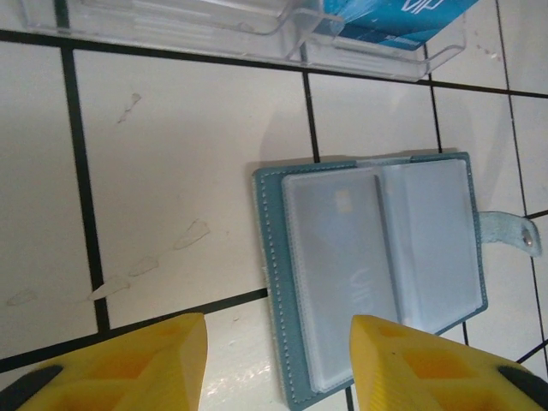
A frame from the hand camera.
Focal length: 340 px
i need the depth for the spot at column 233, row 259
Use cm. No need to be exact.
Looks like 14 centimetres.
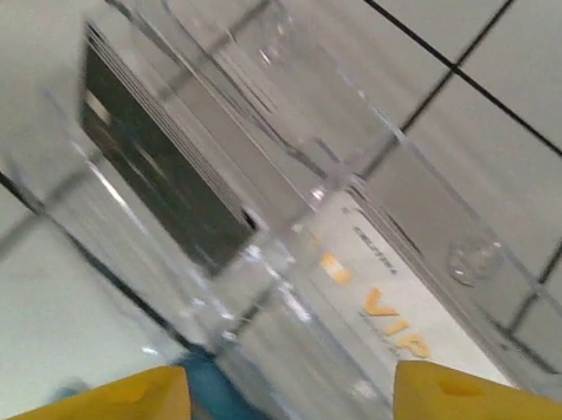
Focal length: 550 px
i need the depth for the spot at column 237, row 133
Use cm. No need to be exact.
Looks like 26 centimetres.
